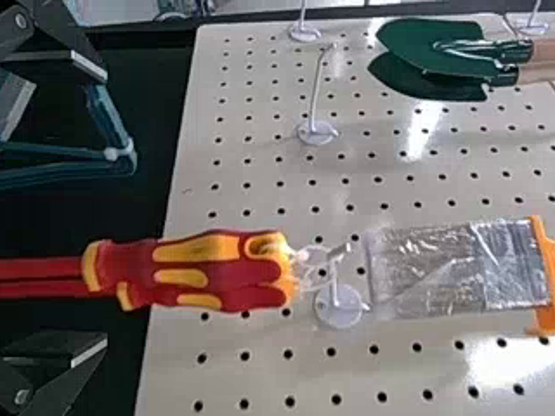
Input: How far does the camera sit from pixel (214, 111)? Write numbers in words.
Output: Thirty-nine centimetres
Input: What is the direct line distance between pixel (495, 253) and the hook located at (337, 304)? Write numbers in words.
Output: Eleven centimetres
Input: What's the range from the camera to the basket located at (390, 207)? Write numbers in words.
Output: Not found
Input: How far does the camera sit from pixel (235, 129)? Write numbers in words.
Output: Thirty-eight centimetres
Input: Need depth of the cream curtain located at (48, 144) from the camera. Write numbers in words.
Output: Not found
